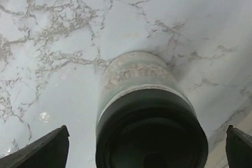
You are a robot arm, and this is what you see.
Compared with the fingertips, the black-lidded jar at column 141, row 77 sits off to the side by 0.004 meters to the left.
Ignoring sideways offset, the black-lidded jar at column 141, row 77 is ahead of the fingertips along the tool axis by 0.044 meters.
